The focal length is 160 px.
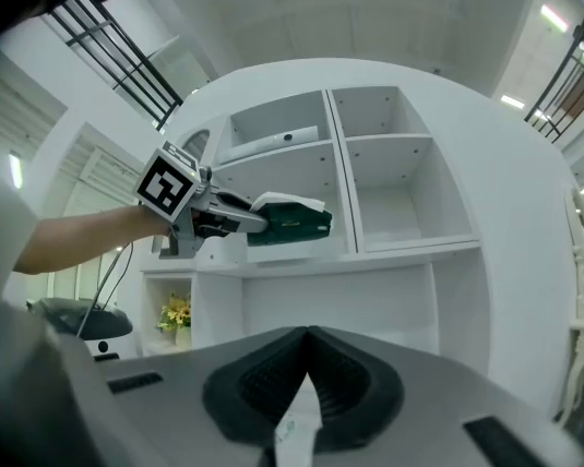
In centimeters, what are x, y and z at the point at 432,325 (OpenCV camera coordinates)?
(45.8, 29.7, 38.2)

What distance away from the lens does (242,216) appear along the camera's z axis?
23.5 cm

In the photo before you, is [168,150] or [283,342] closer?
[283,342]

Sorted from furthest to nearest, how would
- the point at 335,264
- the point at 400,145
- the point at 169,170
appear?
the point at 400,145, the point at 335,264, the point at 169,170

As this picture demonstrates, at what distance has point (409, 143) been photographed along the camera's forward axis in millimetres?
372

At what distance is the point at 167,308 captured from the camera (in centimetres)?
44.4

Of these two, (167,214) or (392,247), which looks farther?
(392,247)

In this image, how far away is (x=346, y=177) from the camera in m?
0.364

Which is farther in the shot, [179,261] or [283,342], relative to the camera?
[179,261]

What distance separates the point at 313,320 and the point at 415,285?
0.359 metres

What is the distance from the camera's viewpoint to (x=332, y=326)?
0.473 meters

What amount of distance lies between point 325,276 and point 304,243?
14.2 cm

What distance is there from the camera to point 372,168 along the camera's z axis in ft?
1.607

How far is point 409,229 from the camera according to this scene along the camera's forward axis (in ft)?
1.641

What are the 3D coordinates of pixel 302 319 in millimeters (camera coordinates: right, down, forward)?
(34, 285, 505)

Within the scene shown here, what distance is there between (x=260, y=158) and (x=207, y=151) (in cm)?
23.4

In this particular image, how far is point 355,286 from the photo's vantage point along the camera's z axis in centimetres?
49.5

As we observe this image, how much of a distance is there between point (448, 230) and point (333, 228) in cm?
36.1

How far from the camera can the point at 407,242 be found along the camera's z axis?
11.11 inches

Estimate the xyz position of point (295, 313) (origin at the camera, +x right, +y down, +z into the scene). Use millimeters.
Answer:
(9, 270, 517)

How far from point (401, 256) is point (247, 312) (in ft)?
1.744

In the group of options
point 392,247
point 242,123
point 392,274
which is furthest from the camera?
point 242,123

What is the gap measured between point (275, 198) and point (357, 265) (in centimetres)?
25.1
